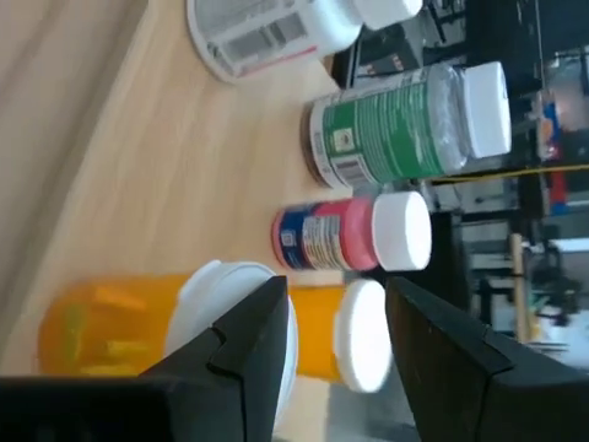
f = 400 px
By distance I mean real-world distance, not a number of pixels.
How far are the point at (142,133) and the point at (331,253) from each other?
10.3 cm

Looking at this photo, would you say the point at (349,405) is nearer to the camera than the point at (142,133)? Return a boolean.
false

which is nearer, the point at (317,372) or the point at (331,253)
the point at (317,372)

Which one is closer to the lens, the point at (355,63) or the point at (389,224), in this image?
the point at (389,224)

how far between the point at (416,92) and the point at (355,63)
22.5 cm

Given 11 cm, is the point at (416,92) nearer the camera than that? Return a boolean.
false

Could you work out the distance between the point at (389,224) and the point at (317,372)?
7.3 cm

